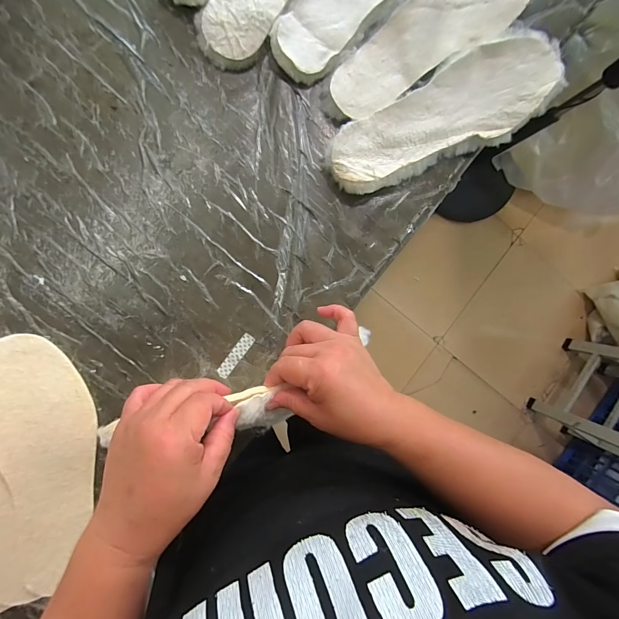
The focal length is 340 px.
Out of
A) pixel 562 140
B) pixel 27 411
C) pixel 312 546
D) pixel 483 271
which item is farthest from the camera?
pixel 483 271

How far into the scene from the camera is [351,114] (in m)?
0.376

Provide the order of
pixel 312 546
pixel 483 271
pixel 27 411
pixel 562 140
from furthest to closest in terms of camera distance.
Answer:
pixel 483 271
pixel 562 140
pixel 27 411
pixel 312 546

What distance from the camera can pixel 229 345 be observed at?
395mm

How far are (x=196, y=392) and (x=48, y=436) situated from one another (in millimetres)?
215

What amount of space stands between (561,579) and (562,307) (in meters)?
1.428

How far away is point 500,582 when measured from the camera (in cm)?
18.3

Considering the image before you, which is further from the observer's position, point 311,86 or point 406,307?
point 406,307

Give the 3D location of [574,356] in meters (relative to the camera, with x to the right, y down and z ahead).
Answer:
(1.059, 0.188, 1.366)

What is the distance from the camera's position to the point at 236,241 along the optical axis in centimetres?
38.7

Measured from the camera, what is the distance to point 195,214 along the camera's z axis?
0.381 m

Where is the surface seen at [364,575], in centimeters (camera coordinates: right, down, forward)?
(3.1, 14.8, 19.0)

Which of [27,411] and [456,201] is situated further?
[456,201]

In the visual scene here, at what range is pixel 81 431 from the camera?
372mm

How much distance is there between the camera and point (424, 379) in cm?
125.9

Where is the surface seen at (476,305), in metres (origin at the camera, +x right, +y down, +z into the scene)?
(0.625, -0.017, 1.281)

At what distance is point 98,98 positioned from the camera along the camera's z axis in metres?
0.362

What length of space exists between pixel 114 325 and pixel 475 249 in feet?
3.997

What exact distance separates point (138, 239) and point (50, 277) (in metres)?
0.100

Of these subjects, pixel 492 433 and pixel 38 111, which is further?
pixel 492 433

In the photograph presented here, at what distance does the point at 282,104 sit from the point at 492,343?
4.024 ft

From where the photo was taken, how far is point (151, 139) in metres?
0.372

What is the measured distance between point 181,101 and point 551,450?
5.646 ft
